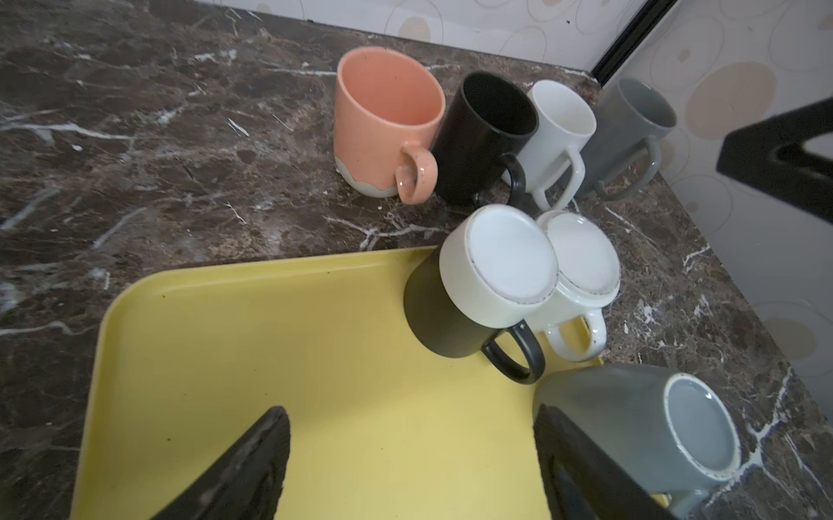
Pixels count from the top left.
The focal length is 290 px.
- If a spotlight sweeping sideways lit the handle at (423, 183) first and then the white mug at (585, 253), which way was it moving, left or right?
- Right
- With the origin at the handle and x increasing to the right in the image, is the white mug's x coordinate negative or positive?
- Positive
